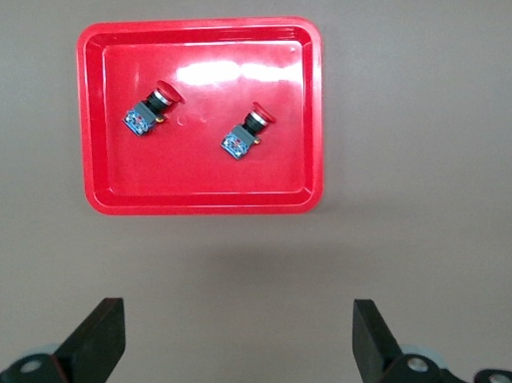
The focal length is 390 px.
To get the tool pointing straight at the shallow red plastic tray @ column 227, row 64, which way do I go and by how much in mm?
left 43 millimetres, up 163 millimetres
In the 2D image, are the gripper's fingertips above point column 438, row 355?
yes
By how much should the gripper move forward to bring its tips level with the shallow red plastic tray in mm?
approx. 391 millimetres
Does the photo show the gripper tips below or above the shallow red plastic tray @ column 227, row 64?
below
